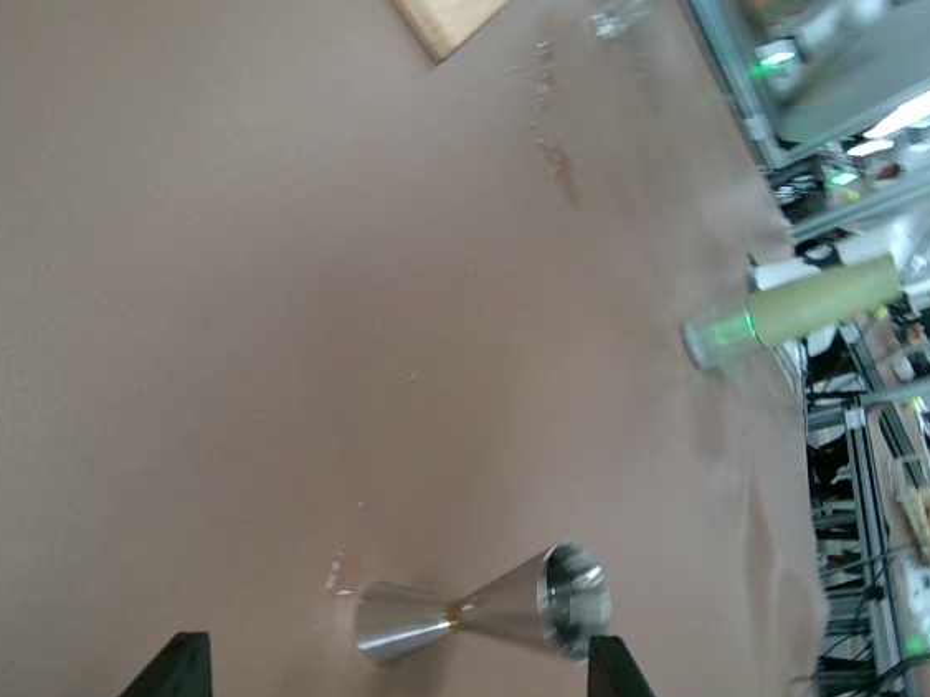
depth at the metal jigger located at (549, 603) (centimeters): 25.3
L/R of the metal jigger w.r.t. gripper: right
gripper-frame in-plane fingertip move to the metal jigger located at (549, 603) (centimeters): right by 5.2; down by 2.5
